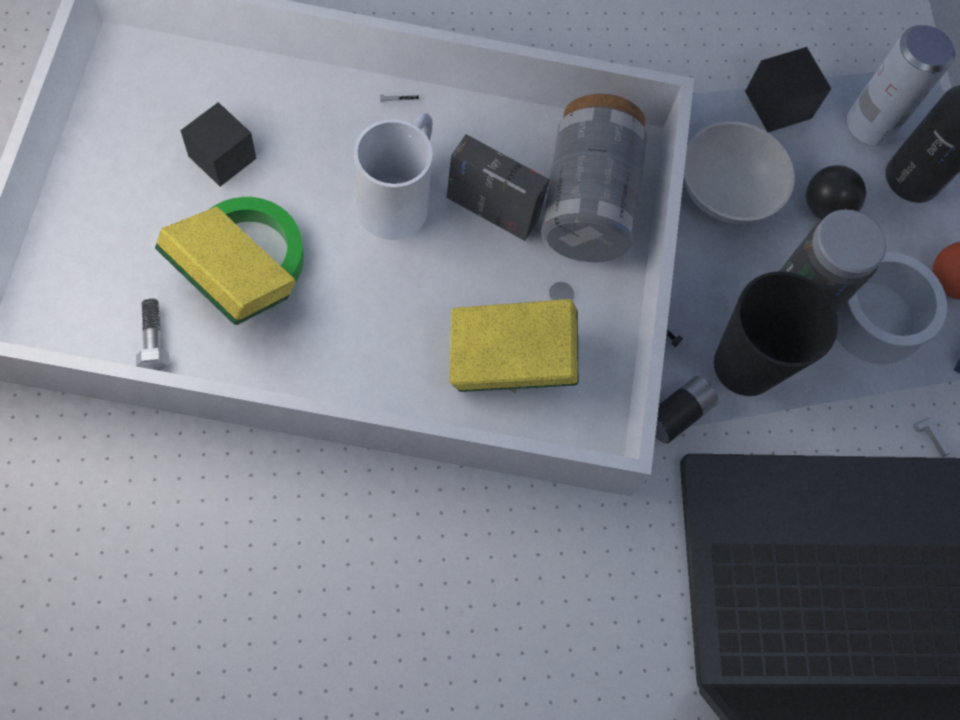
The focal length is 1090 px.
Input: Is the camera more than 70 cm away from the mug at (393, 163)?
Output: Yes.
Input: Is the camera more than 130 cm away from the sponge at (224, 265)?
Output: No.
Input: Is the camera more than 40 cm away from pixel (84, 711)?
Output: Yes.
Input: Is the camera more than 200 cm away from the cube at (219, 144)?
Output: No.
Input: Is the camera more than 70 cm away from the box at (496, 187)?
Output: Yes.
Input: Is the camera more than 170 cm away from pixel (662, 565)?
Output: No.
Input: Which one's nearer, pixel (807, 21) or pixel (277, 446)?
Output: pixel (277, 446)
